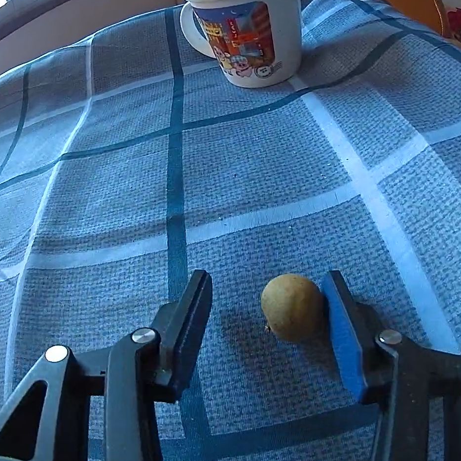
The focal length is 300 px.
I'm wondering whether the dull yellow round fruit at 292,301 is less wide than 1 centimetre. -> no
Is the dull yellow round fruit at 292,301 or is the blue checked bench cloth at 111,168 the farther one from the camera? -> the blue checked bench cloth
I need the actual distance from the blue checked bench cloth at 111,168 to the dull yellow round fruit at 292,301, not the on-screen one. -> roughly 166 millimetres
